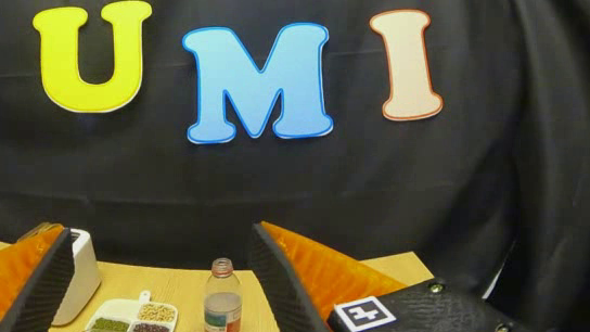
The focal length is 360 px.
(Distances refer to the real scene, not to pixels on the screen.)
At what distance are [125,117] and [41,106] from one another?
233 millimetres

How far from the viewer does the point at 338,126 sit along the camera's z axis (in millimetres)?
850

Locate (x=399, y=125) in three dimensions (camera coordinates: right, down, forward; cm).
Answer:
(27.3, -9.9, 87.0)

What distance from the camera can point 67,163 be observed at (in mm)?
746

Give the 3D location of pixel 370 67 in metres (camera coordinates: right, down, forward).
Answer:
(0.200, -0.258, 0.833)

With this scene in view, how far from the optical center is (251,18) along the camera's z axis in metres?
0.761

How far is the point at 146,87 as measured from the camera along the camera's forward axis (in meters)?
0.748

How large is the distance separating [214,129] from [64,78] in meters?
0.406

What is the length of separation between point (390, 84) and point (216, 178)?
50.5 cm

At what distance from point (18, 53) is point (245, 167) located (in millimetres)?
687

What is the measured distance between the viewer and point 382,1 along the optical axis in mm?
808

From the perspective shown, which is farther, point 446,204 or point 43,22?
point 446,204

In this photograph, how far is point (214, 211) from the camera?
85.0 centimetres

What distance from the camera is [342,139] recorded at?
0.857 m

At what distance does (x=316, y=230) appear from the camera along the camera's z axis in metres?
0.900

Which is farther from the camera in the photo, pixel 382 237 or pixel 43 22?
pixel 382 237

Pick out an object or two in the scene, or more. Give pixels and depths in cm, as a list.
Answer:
- small bottle (222, 319): 50.1 cm

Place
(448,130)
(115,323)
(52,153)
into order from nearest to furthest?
(115,323) → (52,153) → (448,130)
